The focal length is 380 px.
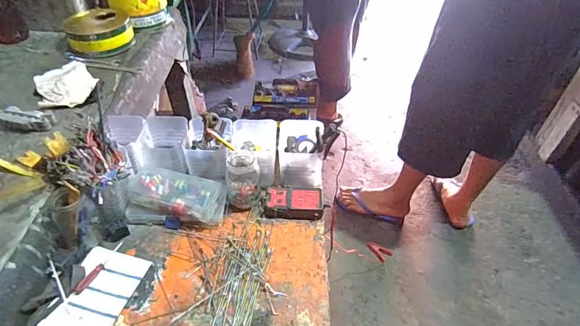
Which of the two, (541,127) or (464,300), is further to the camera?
(541,127)

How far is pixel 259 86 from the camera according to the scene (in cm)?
152.4

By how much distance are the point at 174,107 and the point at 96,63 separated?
42.9cm

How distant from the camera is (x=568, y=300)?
3.689ft

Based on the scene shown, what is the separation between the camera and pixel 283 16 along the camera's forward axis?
2.29 metres

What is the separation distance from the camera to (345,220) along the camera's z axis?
4.288 ft

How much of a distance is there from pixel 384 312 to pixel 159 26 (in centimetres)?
105.0

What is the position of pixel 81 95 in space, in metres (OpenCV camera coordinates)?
(-0.464, -0.151, 0.844)

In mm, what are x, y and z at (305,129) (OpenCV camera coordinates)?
(32, -70, 789)

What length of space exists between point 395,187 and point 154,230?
0.83m

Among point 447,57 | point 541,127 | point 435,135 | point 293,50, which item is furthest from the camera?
point 293,50

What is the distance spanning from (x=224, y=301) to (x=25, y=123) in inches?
20.95

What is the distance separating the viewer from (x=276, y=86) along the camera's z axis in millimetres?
1491

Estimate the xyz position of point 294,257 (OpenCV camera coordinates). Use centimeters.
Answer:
(0.7, 15.9, 63.9)

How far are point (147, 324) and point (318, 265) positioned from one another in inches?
10.75

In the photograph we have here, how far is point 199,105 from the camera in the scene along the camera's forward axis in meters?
1.66

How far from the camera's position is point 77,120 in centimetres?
78.9

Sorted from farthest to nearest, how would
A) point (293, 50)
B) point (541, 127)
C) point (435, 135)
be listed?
point (293, 50), point (541, 127), point (435, 135)

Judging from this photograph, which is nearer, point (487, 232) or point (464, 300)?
point (464, 300)

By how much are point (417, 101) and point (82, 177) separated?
2.722 ft

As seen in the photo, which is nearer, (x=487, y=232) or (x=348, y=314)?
(x=348, y=314)

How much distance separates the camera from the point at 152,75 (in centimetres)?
101.3

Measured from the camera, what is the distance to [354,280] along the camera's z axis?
3.721 feet
